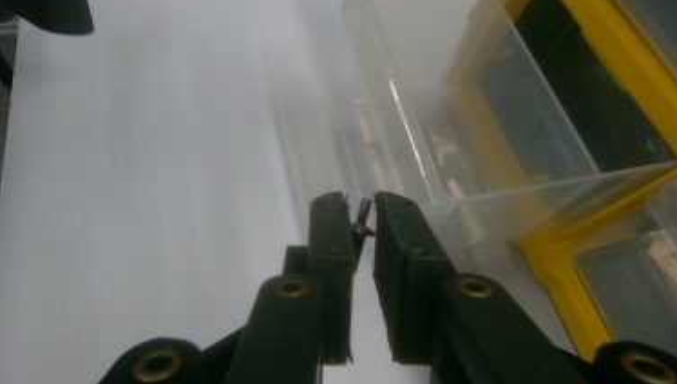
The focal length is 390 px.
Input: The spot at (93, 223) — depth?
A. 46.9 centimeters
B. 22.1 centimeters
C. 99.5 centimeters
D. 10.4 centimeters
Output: B
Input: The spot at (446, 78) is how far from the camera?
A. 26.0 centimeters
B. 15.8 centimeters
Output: A
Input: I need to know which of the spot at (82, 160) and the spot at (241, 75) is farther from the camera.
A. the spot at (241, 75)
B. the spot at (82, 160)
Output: A
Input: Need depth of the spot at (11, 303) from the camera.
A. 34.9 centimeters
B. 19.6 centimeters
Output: B
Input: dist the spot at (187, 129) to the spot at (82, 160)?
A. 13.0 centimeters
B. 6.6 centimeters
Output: B
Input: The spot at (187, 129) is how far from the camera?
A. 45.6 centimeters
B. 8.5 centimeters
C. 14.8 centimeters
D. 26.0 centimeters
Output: D
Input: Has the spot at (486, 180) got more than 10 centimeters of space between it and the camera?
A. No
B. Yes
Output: B
